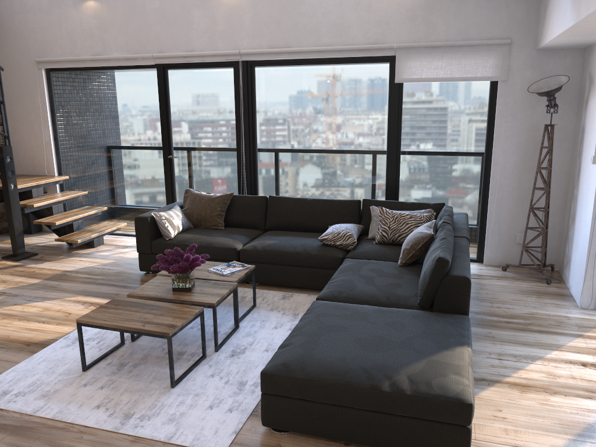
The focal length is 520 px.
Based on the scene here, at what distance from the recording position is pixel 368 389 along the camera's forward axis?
2372 millimetres

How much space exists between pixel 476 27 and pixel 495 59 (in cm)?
34

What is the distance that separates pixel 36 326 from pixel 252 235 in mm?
2046

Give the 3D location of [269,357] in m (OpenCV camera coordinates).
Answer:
(-0.18, 0.82, 3.36)

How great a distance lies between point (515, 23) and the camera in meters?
4.65

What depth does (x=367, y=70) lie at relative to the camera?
520cm

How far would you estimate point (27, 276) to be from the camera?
4999mm

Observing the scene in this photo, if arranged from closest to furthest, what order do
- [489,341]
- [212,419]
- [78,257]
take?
[212,419]
[489,341]
[78,257]

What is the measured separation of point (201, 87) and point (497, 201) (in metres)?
3.38

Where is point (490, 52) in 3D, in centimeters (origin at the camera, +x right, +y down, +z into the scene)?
(178, -165, 475)

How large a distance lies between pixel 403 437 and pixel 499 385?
3.12 ft

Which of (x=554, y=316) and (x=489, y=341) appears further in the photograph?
(x=554, y=316)

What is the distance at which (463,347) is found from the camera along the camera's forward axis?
2730mm

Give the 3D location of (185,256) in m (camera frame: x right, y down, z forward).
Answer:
(-0.76, 0.17, 3.48)

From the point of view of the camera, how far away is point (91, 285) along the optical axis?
4.74m

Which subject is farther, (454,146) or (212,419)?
(454,146)

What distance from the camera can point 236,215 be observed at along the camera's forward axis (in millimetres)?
5335

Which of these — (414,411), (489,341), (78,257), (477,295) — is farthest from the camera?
(78,257)

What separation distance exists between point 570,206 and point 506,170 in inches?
25.7

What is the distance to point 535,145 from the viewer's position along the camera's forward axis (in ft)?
15.9

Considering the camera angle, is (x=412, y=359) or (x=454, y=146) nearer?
(x=412, y=359)

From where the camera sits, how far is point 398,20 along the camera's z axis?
493 cm

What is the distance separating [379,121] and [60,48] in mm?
3869
